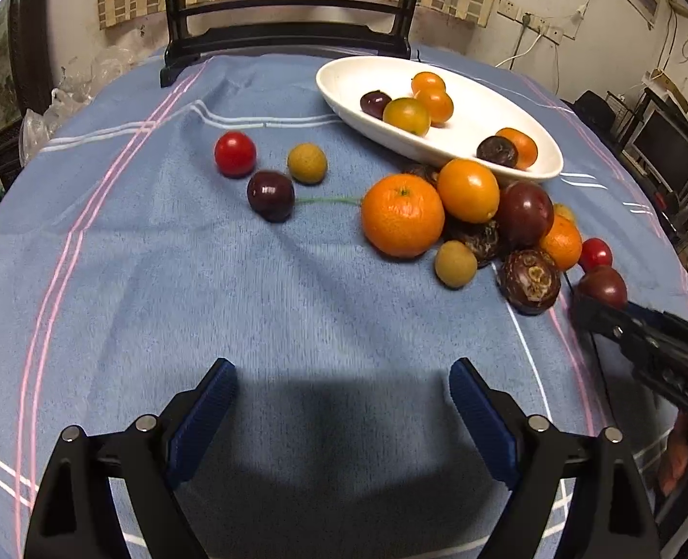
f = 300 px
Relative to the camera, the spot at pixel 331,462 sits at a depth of 10.1 cm.
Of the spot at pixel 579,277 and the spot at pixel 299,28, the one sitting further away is the spot at pixel 299,28.
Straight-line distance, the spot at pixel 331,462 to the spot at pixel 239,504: 4.2 cm.
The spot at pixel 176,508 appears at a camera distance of 4.1 cm.
